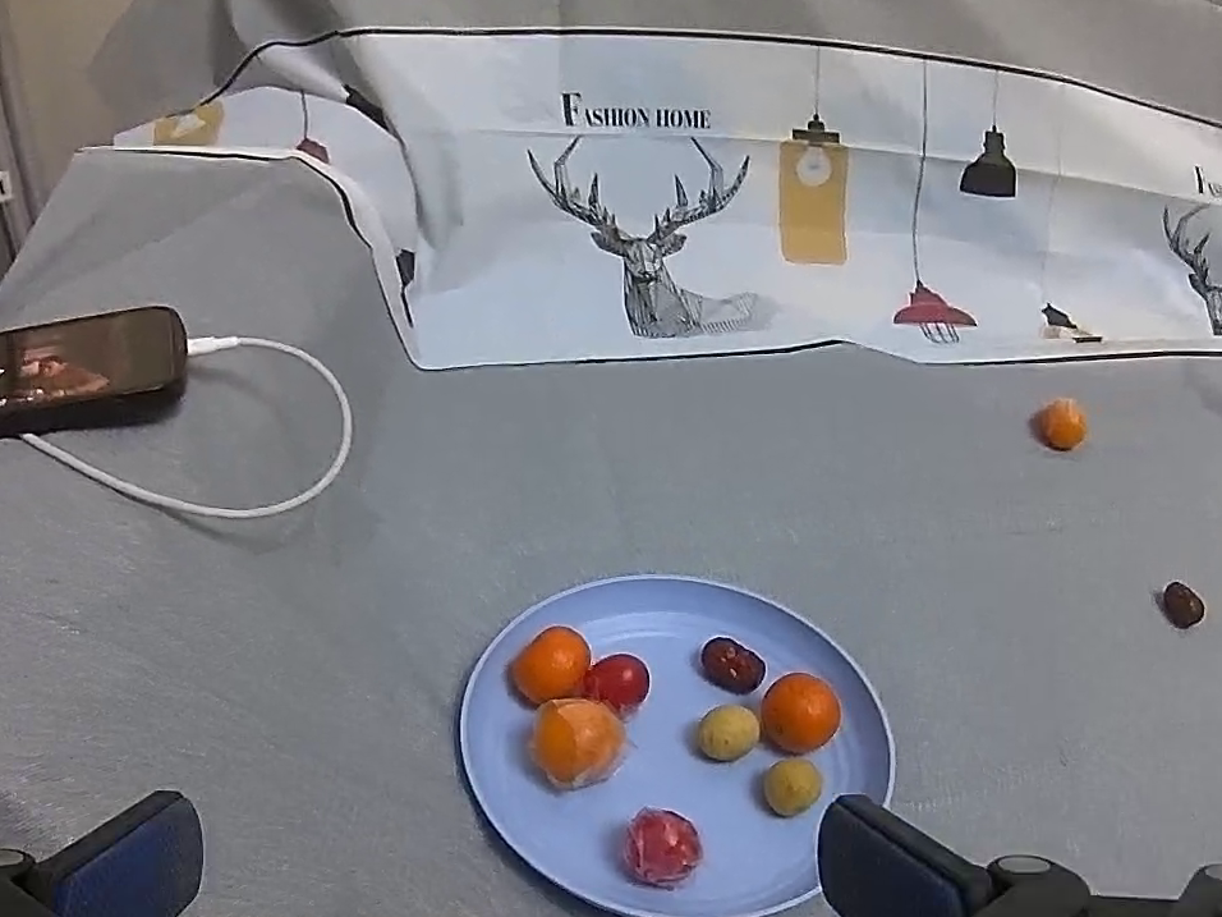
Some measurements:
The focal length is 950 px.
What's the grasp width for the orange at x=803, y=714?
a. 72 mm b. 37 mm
b
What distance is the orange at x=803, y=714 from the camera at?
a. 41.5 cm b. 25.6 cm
a
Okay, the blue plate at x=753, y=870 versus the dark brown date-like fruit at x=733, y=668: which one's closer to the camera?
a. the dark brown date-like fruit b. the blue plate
b
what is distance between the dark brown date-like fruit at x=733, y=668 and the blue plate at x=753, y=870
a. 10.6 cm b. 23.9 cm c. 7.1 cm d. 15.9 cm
a
